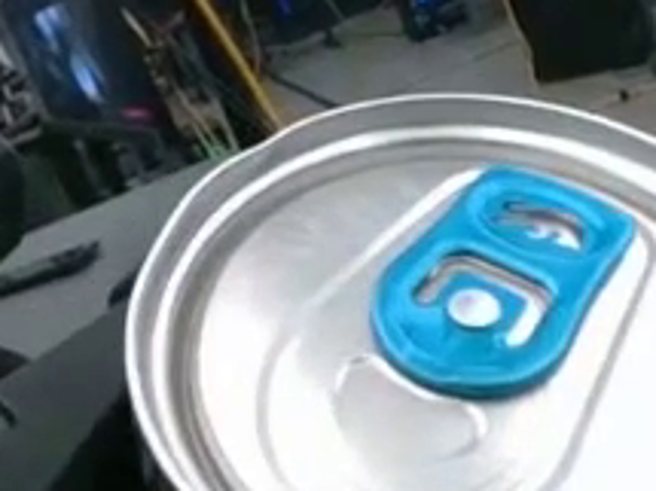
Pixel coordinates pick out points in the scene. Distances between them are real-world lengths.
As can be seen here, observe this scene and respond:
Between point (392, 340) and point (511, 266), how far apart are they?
13mm

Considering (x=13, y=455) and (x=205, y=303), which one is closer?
(x=13, y=455)

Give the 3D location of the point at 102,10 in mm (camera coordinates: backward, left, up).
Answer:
(-874, 202, 211)

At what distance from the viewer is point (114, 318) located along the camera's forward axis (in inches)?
3.65

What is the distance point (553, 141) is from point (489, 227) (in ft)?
0.045

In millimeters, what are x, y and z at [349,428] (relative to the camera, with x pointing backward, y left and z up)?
(-90, -2, -16)

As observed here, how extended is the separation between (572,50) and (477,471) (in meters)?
4.847

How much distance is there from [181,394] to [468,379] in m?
0.025

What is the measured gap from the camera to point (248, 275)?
9.7 cm

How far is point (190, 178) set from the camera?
4.709 feet

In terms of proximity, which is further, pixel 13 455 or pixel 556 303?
pixel 556 303

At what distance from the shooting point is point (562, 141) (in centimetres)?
10.3

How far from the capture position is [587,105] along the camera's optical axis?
4332 millimetres

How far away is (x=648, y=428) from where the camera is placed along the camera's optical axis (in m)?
0.084

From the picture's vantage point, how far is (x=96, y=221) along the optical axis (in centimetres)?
139.5

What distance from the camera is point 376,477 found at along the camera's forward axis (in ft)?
0.287

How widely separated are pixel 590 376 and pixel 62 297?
3.525 ft

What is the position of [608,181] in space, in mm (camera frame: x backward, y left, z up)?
(-101, -29, 7)

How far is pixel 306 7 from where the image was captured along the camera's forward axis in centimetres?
561.4

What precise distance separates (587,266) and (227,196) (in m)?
0.036
